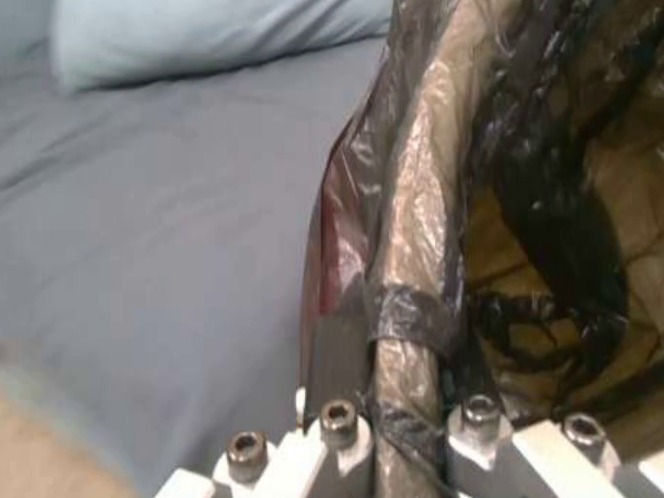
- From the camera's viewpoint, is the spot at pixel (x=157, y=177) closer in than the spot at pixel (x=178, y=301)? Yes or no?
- No
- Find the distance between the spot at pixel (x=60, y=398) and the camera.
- Approximately 36.0 centimetres
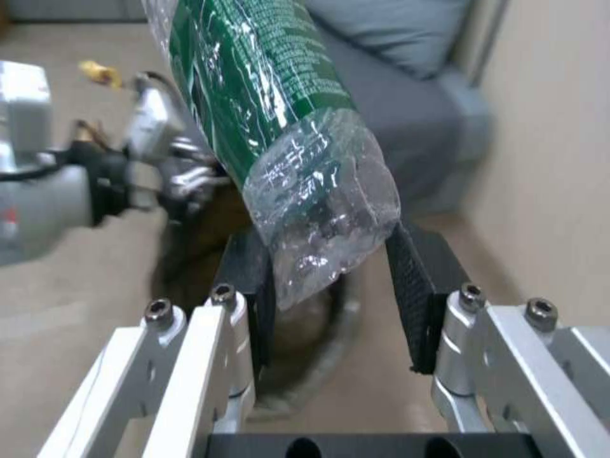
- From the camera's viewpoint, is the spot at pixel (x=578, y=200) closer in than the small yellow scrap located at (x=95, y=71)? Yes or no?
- Yes
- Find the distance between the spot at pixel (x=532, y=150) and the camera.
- Approximately 72.7 centimetres
